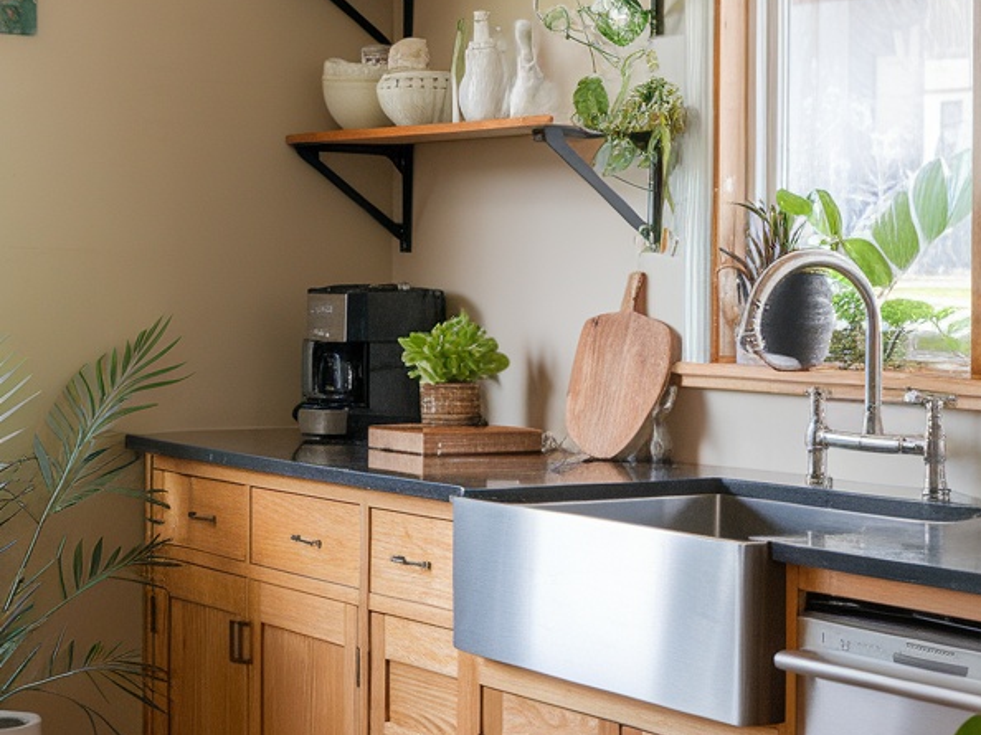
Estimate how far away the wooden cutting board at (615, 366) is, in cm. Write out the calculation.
Opposite edges: (642, 273), (585, 456)
Real size ≈ 36.1 cm
Size in pixels = √((642 − 585)² + (456 − 273)²) = 192 px
Focal length ≈ 2010 px
Distance = focal length × real size / size in pixels = 2010 × 36.1 / 192 = 377.9 cm
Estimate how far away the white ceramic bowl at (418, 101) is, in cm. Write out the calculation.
Opposite edges: (377, 97), (451, 97)
Real size ≈ 15.7 cm
Size in pixels = 451 − 377 = 74 px
Distance = focal length × real size / size in pixels = 2010 × 15.7 / 74 = 426.4 cm
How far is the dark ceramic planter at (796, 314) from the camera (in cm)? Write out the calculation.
Opposite edges: (797, 271), (797, 367)
Real size ≈ 16.5 cm
Size in pixels = 367 − 271 = 96 px
Distance = focal length × real size / size in pixels = 2010 × 16.5 / 96 = 345.5 cm
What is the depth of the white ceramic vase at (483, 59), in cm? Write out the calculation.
Opposite edges: (486, 11), (472, 121)
Real size ≈ 22.5 cm
Size in pixels = √((486 − 472)² + (121 − 11)²) = 111 px
Distance = focal length × real size / size in pixels = 2010 × 22.5 / 111 = 407.4 cm
